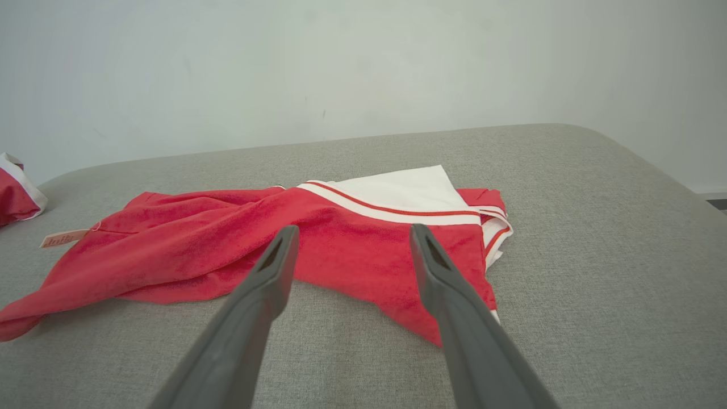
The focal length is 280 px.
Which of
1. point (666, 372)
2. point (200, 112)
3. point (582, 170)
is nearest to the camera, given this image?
point (666, 372)

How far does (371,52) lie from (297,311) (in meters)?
0.530

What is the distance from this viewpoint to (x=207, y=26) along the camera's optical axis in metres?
0.531

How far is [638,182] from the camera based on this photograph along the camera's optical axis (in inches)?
11.79

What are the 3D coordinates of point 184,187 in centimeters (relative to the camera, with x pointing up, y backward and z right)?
(5.3, -37.6, -24.6)

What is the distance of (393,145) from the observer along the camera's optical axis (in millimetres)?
421

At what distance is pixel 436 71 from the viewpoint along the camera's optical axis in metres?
0.555

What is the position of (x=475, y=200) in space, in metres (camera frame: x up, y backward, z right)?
(0.023, -0.248, 0.100)

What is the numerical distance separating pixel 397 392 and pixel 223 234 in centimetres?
17.9

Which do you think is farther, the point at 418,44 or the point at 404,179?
the point at 418,44

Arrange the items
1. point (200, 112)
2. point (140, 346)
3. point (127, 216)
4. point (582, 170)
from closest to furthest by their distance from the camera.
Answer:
point (140, 346) < point (127, 216) < point (582, 170) < point (200, 112)

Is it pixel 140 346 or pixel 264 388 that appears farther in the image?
pixel 140 346

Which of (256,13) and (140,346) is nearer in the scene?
(140,346)

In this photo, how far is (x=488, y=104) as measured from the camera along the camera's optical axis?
58.6 cm

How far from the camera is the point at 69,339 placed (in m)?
0.220

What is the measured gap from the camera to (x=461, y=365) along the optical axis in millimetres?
63

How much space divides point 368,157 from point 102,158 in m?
0.806

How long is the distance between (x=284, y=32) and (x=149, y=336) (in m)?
0.565

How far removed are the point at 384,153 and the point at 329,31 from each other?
315 millimetres

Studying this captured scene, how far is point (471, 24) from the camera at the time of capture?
50.3 centimetres

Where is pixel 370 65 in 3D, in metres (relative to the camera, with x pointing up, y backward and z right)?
(0.325, -0.557, 0.012)

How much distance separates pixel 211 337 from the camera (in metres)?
0.064
